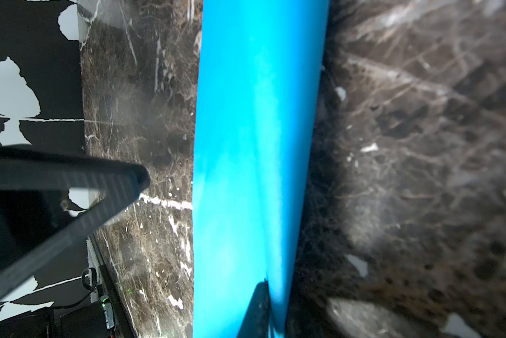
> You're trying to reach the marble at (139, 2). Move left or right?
Left.
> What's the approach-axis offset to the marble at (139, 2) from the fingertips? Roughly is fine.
7 in.
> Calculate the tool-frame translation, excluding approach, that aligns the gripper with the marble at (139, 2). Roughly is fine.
Left by 5 in, up by 5 in.
